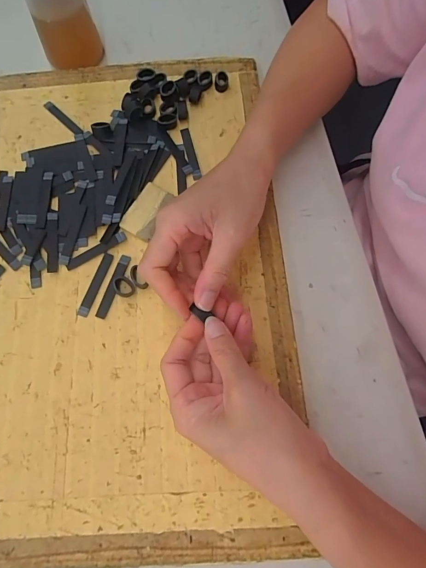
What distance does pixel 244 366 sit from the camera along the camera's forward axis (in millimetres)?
223

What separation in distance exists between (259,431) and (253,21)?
0.47 meters

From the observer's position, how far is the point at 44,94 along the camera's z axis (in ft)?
1.16

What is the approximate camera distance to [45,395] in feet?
0.89

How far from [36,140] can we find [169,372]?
0.28m

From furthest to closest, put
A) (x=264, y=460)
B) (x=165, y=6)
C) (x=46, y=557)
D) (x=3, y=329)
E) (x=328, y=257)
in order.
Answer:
(x=165, y=6) → (x=328, y=257) → (x=3, y=329) → (x=46, y=557) → (x=264, y=460)

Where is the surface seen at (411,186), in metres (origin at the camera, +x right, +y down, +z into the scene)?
(0.149, -0.074, 0.265)

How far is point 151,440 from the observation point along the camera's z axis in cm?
26.7

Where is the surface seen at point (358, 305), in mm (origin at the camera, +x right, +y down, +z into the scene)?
(129, 18, 314)

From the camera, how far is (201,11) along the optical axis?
410 millimetres

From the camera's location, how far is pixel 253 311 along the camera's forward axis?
29.8 cm

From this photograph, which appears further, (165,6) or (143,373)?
(165,6)

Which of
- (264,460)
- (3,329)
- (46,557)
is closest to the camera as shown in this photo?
(264,460)

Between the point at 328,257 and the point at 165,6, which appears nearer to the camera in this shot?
the point at 328,257

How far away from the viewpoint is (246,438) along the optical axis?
19.9cm

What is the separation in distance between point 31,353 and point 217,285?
0.17m

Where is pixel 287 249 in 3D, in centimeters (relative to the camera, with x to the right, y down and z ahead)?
(7.0, -3.4, 33.0)

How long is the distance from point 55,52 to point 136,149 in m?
0.16

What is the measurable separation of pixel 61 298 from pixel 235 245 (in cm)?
16.4

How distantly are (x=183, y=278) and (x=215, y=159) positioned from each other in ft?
0.46

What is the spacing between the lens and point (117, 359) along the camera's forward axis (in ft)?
0.93

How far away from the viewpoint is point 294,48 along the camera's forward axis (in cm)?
32.3

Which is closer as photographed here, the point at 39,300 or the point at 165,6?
the point at 39,300
